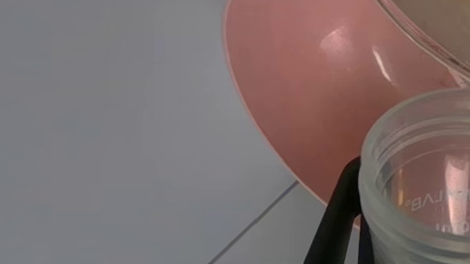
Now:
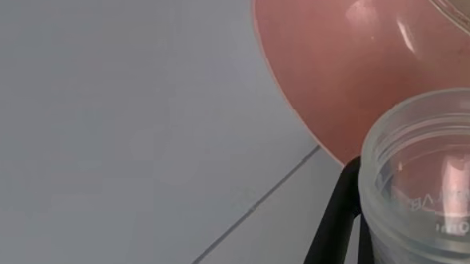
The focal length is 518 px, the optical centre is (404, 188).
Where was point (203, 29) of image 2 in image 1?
[175, 61]
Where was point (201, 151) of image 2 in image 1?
[173, 186]
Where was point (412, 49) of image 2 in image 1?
[390, 79]
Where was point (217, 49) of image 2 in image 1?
[190, 81]
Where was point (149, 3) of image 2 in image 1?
[118, 34]
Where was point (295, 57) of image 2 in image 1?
[269, 88]
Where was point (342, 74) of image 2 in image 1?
[318, 105]
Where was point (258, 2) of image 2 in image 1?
[229, 32]
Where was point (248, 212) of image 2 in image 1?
[223, 249]
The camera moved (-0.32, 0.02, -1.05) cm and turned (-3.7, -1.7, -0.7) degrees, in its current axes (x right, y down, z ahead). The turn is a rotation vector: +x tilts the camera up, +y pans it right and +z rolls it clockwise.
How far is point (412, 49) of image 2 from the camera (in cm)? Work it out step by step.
Match in image 1: (390, 79)
Lens distortion: small
Corrected for the turn = (390, 79) rotated by (3.7, 1.7, 0.7) degrees = (407, 44)
Parallax in x = 407 - 412 = -5 px, too small to triangulate
Depth ≈ 29.6 cm
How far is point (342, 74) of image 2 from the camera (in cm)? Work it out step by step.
Match in image 1: (318, 105)
Lens distortion: small
Corrected for the turn = (318, 105) rotated by (3.7, 1.7, 0.7) degrees = (334, 70)
Parallax in x = 334 - 342 = -8 px, too small to triangulate
Depth ≈ 29.7 cm
